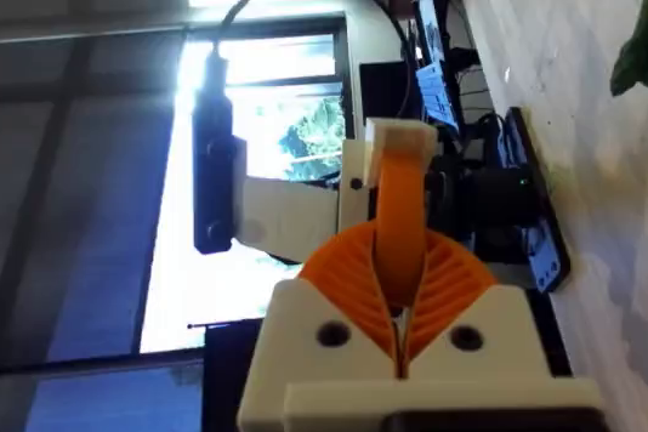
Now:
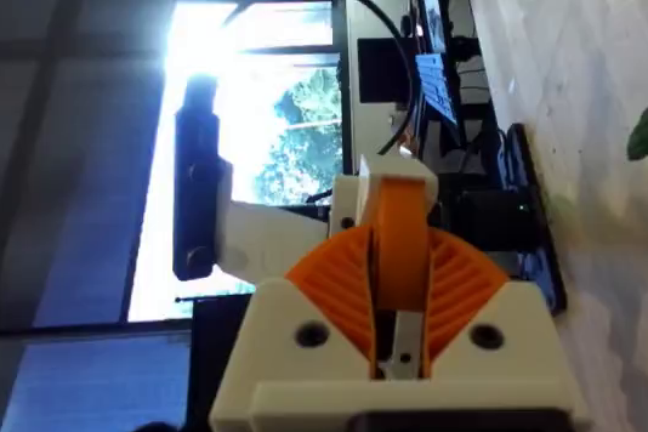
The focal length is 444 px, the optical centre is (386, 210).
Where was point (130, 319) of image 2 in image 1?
[142, 350]
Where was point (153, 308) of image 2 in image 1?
[165, 339]
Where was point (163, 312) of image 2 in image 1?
[174, 342]
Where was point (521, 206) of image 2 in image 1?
[521, 181]
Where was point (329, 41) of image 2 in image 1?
[331, 72]
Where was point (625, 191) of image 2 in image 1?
[616, 141]
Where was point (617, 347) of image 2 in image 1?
[621, 295]
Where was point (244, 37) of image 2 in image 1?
[248, 69]
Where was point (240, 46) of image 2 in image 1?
[245, 79]
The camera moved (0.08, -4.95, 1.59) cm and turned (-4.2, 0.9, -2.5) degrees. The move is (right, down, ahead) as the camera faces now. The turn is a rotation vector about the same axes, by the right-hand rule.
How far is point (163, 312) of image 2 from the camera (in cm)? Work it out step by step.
In image 1: (174, 342)
Lens distortion: small
Without the rotation = (174, 342) rotated by (4.2, -0.9, 2.5) degrees = (164, 299)
Disparity in y = 299 − 312 = -13 px
Pixels from centre = 299 − 210 = 89 px
Depth = (focal length × move down − pixels from centre × move ahead) / disparity = (444 × (-4.95) − 89 × 1.59) / (-13) = (-2197.8 − 141.51) / (-13) = -2339.31 / (-13) = 179.9 cm
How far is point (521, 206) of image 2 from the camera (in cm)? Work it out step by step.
In image 1: (521, 181)
Lens distortion: small
Without the rotation = (521, 181) rotated by (4.2, -0.9, 2.5) degrees = (516, 154)
Disparity in y = 154 − 206 = -52 px
Pixels from centre = 154 − 210 = -56 px
Depth = (focal length × move down − pixels from centre × move ahead) / disparity = (444 × (-4.95) − (-56) × 1.59) / (-52) = (-2197.8 − (-89.04)) / (-52) = -2108.76 / (-52) = 40.6 cm
